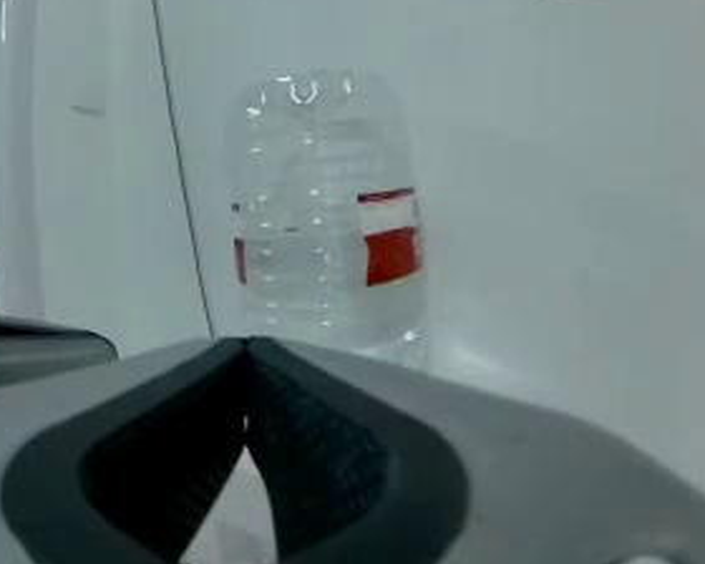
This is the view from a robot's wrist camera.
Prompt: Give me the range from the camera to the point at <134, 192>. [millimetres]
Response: 798 millimetres, roughly.

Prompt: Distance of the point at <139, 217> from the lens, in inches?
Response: 31.9 inches, roughly.

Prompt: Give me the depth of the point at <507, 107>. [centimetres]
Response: Looks like 55.9 centimetres.

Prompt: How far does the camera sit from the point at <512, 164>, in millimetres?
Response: Somewhere near 584 millimetres.

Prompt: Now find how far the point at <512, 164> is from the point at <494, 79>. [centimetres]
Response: Roughly 13.7 centimetres in a straight line.

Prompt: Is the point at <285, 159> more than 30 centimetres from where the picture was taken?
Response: yes

